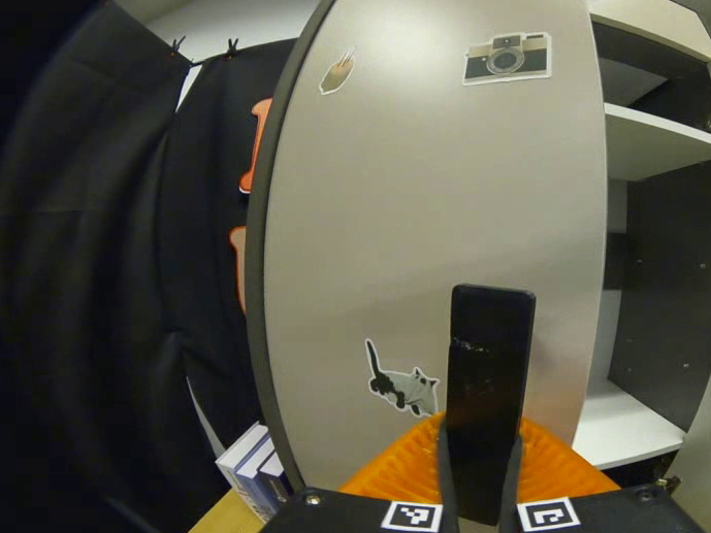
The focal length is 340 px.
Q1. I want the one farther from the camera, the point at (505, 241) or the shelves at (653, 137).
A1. the shelves at (653, 137)

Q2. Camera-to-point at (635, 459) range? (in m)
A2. around 0.232 metres

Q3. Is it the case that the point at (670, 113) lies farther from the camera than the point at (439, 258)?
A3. yes

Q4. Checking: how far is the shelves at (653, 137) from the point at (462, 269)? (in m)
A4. around 0.304 metres

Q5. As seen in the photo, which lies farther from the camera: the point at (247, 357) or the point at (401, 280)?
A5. the point at (247, 357)

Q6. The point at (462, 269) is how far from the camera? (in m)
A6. around 0.163 metres

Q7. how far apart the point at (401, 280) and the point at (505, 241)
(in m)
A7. around 0.064 metres

